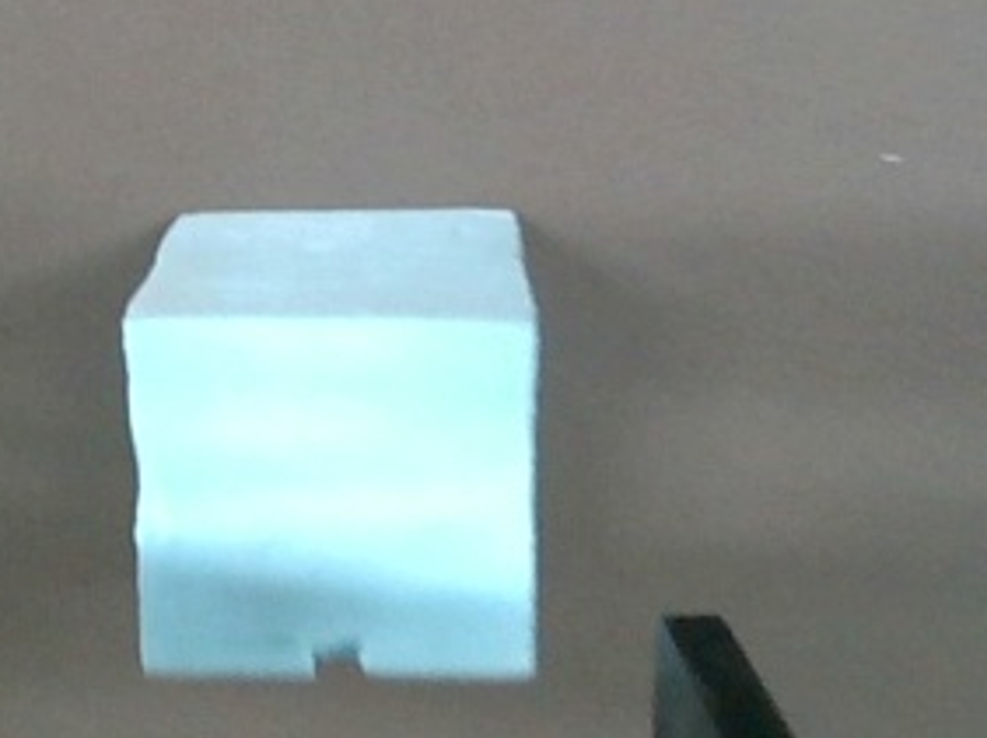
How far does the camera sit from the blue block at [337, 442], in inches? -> Around 7.9 in.
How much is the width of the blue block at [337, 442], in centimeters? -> Around 6.0 cm.
